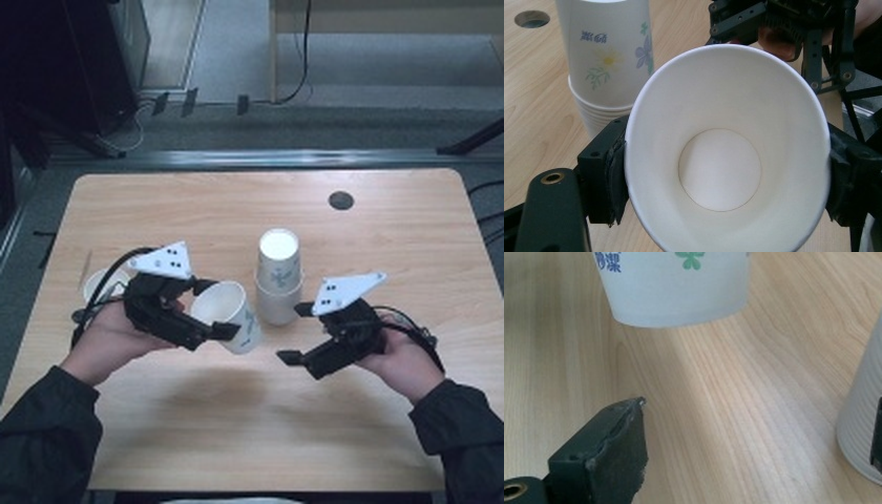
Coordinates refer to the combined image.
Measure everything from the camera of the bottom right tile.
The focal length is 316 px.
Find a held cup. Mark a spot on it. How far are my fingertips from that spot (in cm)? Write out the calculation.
Where the fingertips would meet: pixel (758, 417), depth ≈ 11.2 cm
Held cup: pixel (674, 270), depth ≈ 9.6 cm
Forward = object depth - fingertip depth = 9.6 - 11.2 = -1.6 cm
Right of the fingertips ≈ -2.7 cm
Down from the fingertips ≈ -4.6 cm
Distance = sqrt(forward^2 + right^2 + down^2) = sqrt((-1.6)^2 + (-2.7)^2 + (-4.6)^2) = 5.6 cm
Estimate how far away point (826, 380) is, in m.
0.23
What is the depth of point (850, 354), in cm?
24.4
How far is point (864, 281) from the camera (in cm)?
29.2
